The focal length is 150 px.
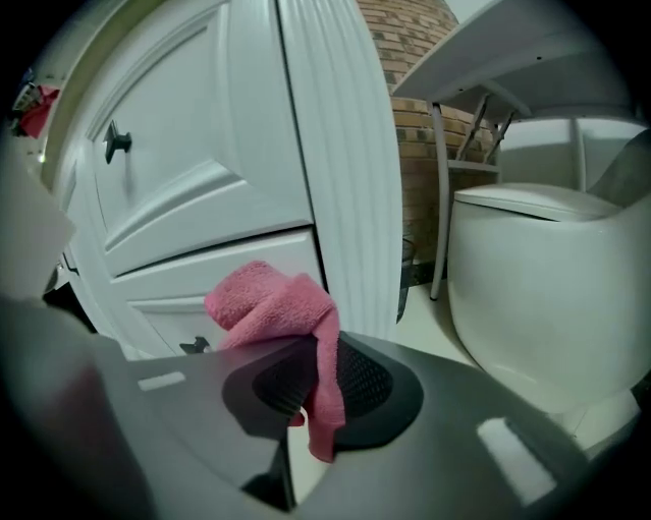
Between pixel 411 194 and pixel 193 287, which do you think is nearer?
pixel 193 287

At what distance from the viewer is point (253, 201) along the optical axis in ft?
0.248

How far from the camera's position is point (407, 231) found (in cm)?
56.8

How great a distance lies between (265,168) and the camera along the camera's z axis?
2.72 inches

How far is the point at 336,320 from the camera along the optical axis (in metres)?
0.101

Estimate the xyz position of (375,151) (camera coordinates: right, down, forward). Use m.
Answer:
(0.027, -0.058, 0.070)

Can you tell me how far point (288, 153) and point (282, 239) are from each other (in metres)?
0.046

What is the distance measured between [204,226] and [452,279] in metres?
0.543

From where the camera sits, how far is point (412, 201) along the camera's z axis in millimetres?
521

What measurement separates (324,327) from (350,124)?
12.1 centimetres

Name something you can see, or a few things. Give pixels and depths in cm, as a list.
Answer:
- fluted post (339, 151): 7.0 cm
- cloth (279, 309): 8.9 cm

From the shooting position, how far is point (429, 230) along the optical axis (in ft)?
1.846

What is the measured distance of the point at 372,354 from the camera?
7.0 centimetres

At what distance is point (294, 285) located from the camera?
9.7cm

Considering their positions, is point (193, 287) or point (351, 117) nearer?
point (351, 117)

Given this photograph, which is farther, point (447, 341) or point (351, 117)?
point (447, 341)

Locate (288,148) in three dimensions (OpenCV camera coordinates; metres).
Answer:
(-0.018, -0.056, 0.066)

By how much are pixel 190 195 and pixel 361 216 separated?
10.4cm
